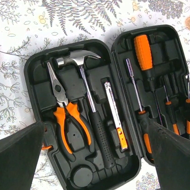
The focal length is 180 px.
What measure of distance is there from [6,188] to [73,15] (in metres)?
0.295

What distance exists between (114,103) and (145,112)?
0.218 ft

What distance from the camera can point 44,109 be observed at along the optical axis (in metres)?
0.274

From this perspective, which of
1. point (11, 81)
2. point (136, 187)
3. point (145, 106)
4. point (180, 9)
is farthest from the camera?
point (180, 9)

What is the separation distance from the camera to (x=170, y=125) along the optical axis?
35.0 centimetres

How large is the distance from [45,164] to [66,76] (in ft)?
0.498

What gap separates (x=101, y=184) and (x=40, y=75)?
21.5 centimetres

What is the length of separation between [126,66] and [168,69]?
104mm

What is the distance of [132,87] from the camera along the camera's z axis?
32.4 cm

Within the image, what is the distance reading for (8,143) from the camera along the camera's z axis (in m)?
0.097

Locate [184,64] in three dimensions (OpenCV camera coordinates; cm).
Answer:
(17.8, -6.1, 35.3)

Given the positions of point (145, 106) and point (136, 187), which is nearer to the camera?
point (145, 106)

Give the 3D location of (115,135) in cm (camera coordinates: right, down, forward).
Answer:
(3.5, 7.1, 30.9)

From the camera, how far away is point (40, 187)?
11.63 inches

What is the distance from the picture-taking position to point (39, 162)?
0.296 m

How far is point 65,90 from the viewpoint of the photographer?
0.287 m

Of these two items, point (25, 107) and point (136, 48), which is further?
point (136, 48)

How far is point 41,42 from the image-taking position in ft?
0.984

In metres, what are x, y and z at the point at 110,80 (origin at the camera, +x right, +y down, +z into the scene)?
(0.026, -0.025, 0.307)

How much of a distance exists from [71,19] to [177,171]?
11.55 inches

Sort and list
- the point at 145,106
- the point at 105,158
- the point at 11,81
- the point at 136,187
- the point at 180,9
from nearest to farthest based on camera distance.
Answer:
1. the point at 11,81
2. the point at 105,158
3. the point at 145,106
4. the point at 136,187
5. the point at 180,9

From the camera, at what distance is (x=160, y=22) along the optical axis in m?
0.375
